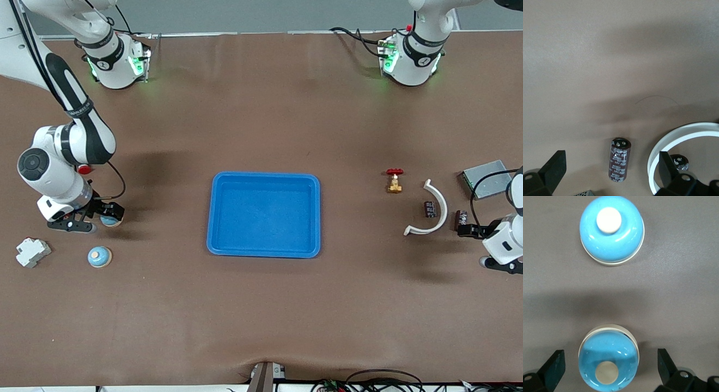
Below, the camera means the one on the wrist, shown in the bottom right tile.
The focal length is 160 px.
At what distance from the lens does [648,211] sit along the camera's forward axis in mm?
162

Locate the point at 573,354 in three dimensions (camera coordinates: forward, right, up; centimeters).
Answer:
(17.5, -5.3, -6.8)

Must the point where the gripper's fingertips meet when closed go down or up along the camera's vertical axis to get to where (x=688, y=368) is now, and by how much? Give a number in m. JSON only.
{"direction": "down", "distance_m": 0.022}

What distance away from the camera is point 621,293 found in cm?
16.9

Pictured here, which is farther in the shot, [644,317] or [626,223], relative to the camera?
[644,317]

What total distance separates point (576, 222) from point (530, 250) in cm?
5.7

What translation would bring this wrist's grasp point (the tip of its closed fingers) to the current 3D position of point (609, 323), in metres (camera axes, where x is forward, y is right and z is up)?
(0.009, -0.002, 0.029)

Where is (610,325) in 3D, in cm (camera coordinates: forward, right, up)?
(16.9, -1.1, -3.3)

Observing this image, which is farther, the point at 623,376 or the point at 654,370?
the point at 654,370

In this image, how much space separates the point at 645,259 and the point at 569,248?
0.08 meters

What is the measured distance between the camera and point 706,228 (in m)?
0.16

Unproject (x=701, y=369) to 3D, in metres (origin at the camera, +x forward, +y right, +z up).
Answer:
(0.173, 0.089, -0.083)

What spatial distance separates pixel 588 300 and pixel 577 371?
0.08 metres

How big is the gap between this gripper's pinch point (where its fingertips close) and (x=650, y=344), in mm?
44

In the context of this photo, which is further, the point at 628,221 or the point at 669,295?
the point at 669,295

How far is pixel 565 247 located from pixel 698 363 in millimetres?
192

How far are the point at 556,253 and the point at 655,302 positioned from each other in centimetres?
11.7

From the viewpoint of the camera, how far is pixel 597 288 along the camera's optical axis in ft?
0.55

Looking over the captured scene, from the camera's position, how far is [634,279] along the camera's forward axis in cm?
16.7

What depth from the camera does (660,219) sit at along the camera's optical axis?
162mm

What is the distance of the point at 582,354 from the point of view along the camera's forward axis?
14.5 centimetres

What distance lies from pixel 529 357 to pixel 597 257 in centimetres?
13.5

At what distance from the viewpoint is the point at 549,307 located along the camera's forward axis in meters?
0.17

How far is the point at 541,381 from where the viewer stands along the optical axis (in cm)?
10.8

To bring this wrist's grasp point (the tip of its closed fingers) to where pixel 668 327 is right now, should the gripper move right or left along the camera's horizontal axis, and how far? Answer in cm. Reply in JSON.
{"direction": "right", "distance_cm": 6.1}
